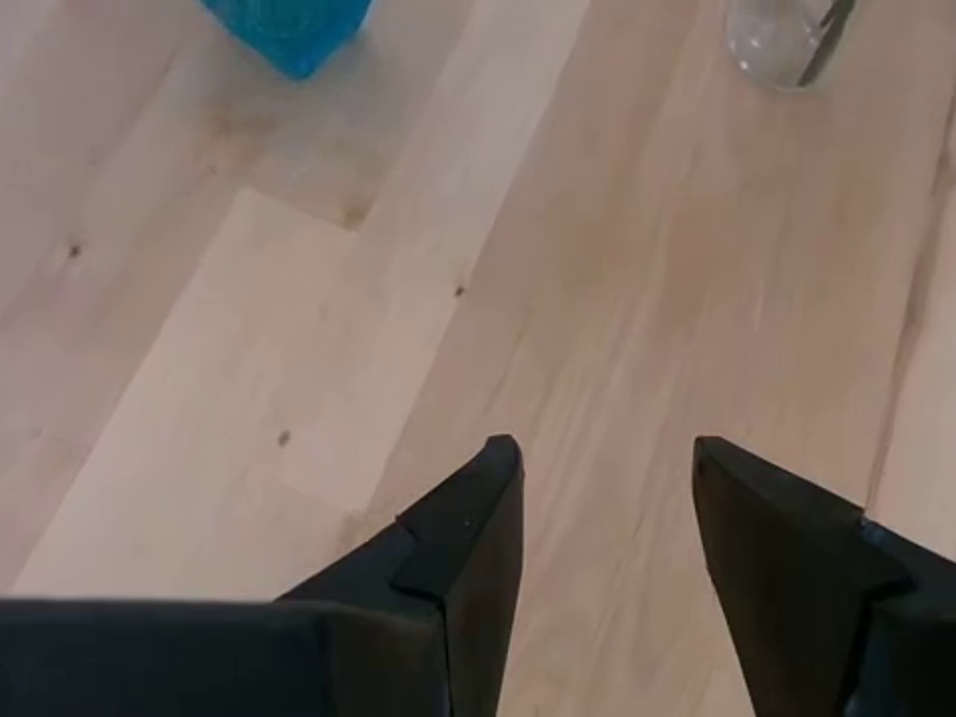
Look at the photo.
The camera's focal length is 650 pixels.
| the blue vase near <293, 30> side relative to gripper (left/right) | left |
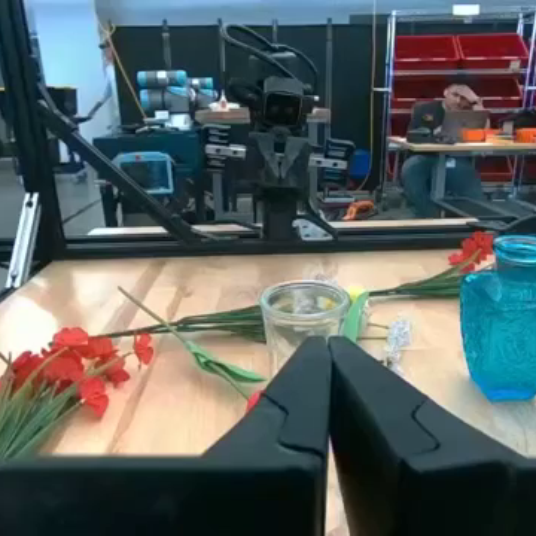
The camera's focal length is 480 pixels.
| the blue vase near <518, 310> side relative to gripper (left/right) | right |
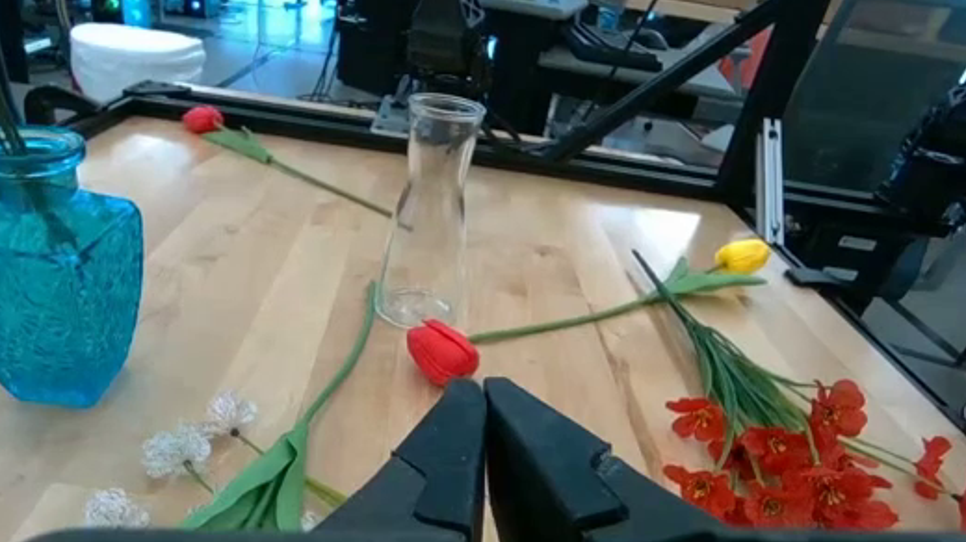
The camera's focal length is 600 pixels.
| the blue vase near <32, 258> side relative to gripper (left/right) | left |
